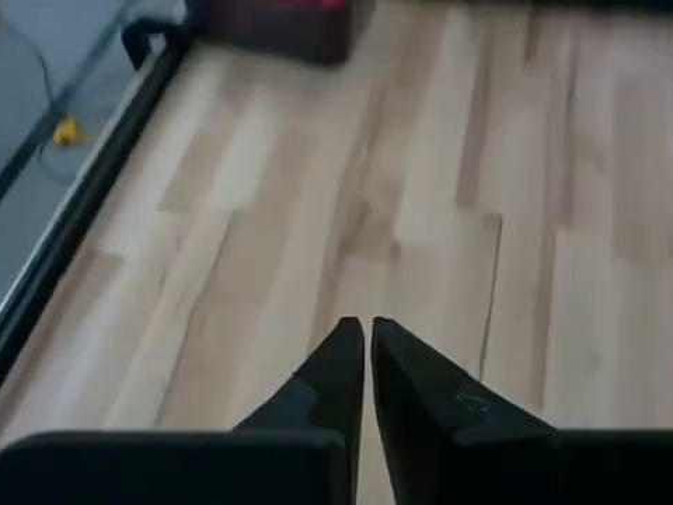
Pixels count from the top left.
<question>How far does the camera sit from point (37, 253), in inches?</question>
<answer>15.2 in.</answer>
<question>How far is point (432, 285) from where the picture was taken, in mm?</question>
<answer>Close to 365 mm.</answer>
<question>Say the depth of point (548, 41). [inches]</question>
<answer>18.8 in from the camera.</answer>
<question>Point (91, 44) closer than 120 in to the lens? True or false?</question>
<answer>True.</answer>
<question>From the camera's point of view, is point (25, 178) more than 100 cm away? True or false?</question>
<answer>True.</answer>
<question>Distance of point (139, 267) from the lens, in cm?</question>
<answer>38.9 cm or so.</answer>
